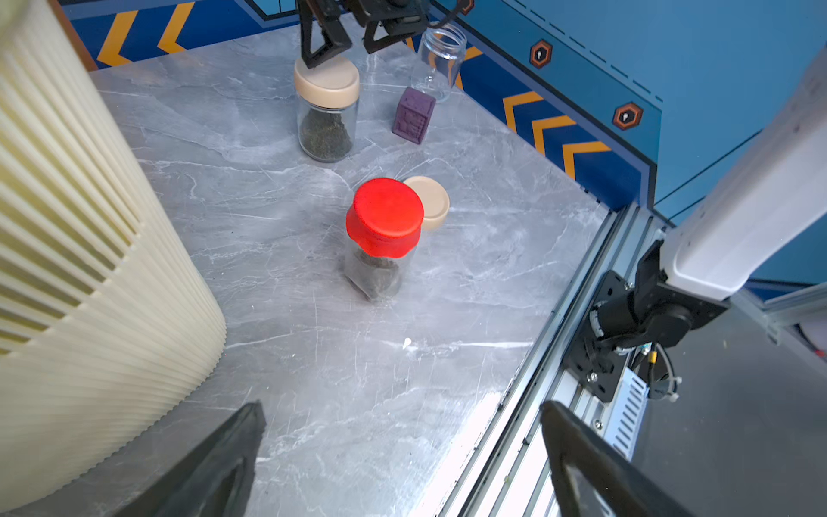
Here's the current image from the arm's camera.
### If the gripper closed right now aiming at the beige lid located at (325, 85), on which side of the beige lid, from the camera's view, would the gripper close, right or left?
right

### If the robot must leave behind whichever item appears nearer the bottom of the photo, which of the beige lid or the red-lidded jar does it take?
the beige lid

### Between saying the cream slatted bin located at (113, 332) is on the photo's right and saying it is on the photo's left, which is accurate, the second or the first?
the second

